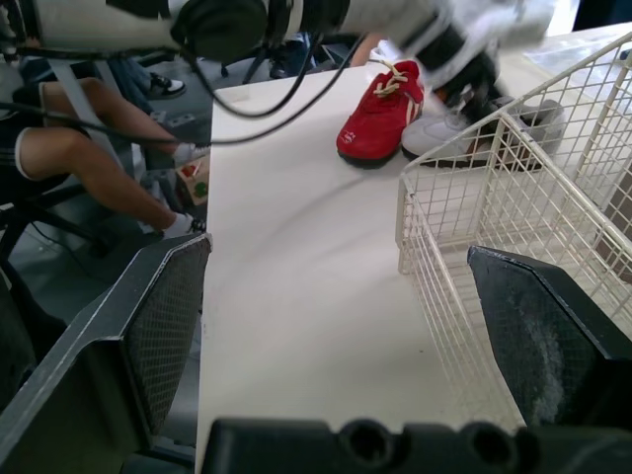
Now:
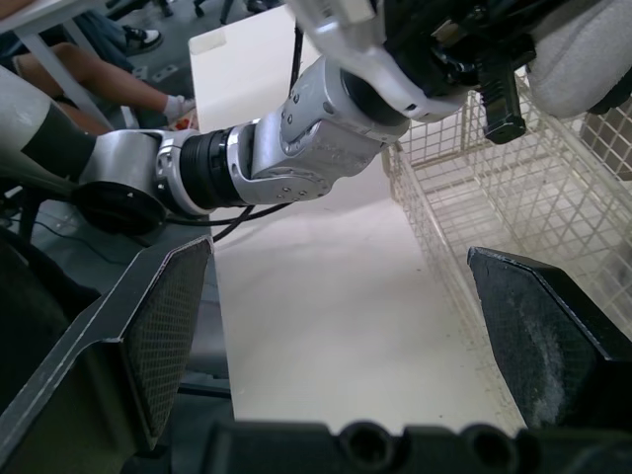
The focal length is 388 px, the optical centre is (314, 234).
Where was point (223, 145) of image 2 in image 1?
moved
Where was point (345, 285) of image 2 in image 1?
[340, 360]
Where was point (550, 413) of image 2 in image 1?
on the gripper
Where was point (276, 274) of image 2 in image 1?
[266, 335]
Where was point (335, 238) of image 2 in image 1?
[335, 306]
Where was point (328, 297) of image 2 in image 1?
[320, 371]
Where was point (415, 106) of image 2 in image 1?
moved
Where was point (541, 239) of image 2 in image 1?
hidden
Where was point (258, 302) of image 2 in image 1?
[242, 365]
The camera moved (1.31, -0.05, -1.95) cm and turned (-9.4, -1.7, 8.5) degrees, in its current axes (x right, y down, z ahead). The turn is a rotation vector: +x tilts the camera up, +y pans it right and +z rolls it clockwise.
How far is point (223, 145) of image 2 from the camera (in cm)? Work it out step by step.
Same point in image 1: it moved, so can't triangulate
Depth by eye ≈ 26.1 cm
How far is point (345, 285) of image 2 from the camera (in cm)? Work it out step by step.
Same point in image 1: (340, 360)
Lens distortion: small
With the camera's turn undone = (340, 360) rotated by (9.4, 1.7, -8.5) degrees = (364, 287)
Disparity in x = 364 - 345 = 19 px
Pixels from centre = 364 - 314 = 50 px
Depth = (focal length * move right - pixels from centre * move ahead) / disparity = (388 * 1.31 - 50 * (-1.95)) / 19 = (508.28 - (-97.5)) / 19 = 605.78 / 19 = 31.9 cm
